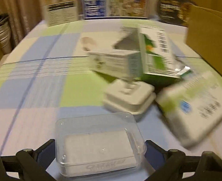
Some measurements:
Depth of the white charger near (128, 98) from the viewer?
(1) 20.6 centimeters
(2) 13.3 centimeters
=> 1
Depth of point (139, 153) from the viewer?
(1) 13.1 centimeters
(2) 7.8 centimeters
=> 1
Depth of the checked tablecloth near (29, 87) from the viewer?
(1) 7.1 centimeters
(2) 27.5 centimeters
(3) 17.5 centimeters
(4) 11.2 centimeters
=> 2
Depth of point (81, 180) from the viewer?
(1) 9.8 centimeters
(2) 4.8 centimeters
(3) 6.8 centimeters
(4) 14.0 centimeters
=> 4
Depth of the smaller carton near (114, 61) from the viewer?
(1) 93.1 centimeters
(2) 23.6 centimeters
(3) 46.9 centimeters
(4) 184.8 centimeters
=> 2
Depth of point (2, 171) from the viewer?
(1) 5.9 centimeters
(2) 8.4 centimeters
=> 1
